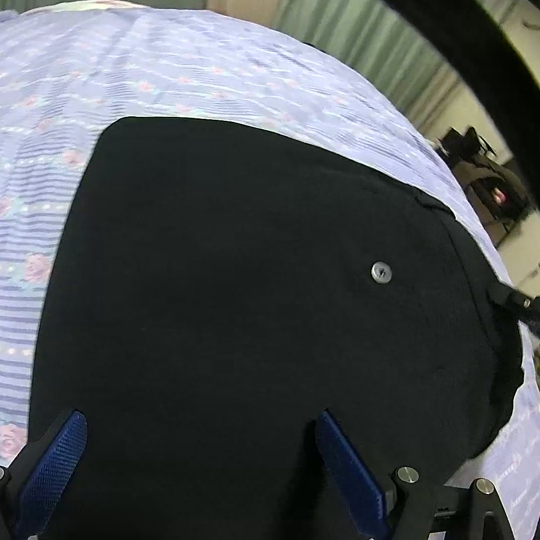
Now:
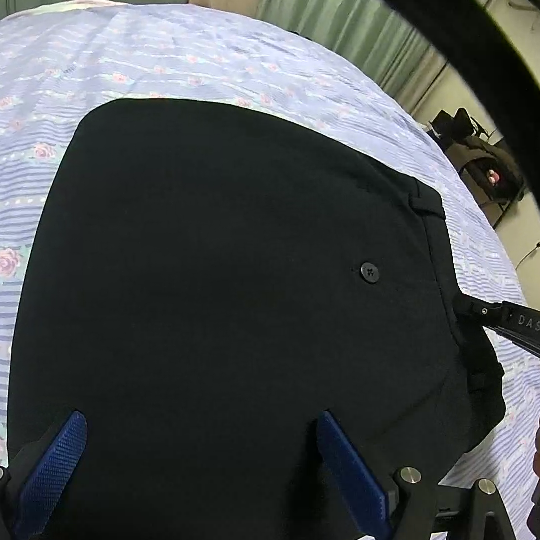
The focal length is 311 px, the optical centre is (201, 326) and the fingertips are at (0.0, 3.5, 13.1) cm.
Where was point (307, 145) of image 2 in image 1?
[324, 163]
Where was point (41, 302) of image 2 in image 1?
[66, 307]
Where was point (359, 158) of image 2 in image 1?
[373, 175]
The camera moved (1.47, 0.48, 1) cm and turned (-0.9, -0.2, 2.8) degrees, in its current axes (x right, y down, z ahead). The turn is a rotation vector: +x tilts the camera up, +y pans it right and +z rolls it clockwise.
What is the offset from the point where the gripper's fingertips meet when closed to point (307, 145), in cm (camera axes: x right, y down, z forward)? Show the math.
Same point in image 1: (324, 163)
Lens distortion: too large to triangulate
Depth ≈ 19.1 cm
Right of the camera ≈ 7.8 cm
Down from the camera ≈ -13.3 cm
From the fingertips = (right, down, depth) - fingertips = (7.8, -13.3, 19.1) - (0.0, 3.5, 13.1) = (7.8, -16.8, 6.0) cm
Between the fingers? no
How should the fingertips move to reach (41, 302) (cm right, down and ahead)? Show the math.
Same point in image 1: (66, 307)
Lens distortion: too large to triangulate
Depth ≈ 12.4 cm
Right of the camera ≈ -7.1 cm
Down from the camera ≈ -1.1 cm
From the fingertips = (right, down, depth) - fingertips = (-7.1, -1.1, 12.4) - (0.0, 3.5, 13.1) = (-7.1, -4.6, -0.7) cm
Between the fingers? no
